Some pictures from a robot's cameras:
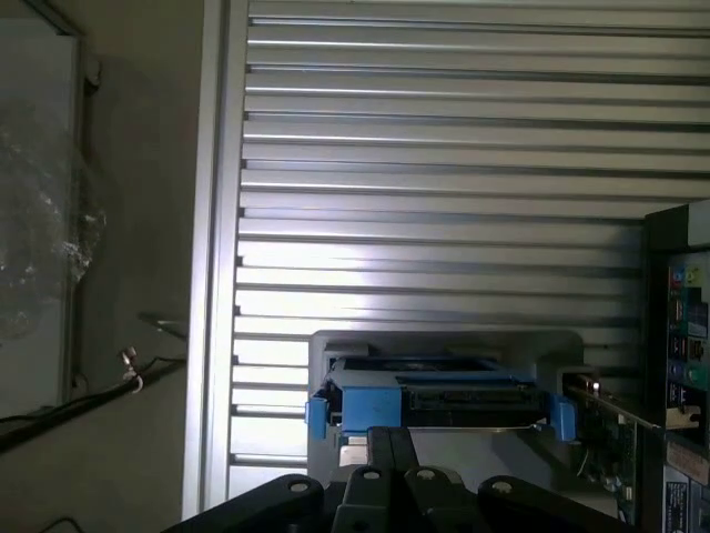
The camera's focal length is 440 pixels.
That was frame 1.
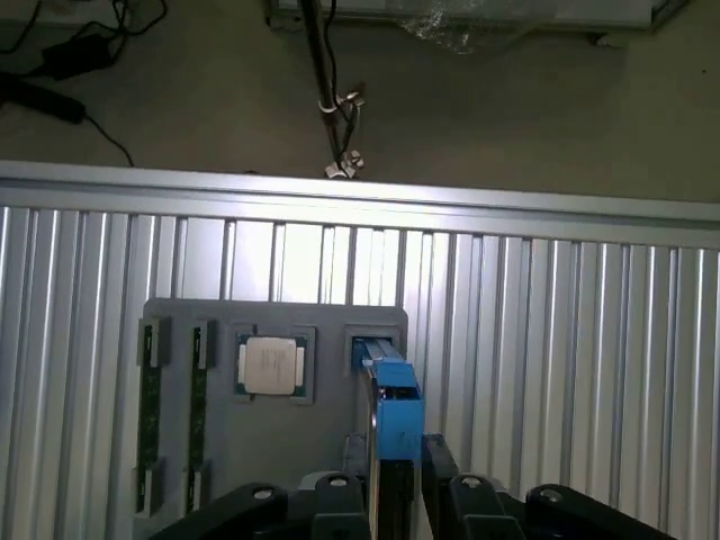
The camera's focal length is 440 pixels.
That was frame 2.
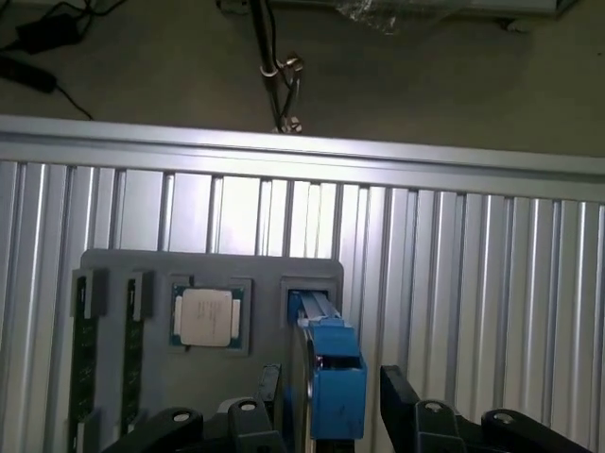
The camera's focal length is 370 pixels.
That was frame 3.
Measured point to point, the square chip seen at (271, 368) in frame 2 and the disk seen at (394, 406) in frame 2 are sixteen centimetres apart.
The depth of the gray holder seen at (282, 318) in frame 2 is thirty-four centimetres.
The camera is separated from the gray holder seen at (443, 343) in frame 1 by thirty-four centimetres.
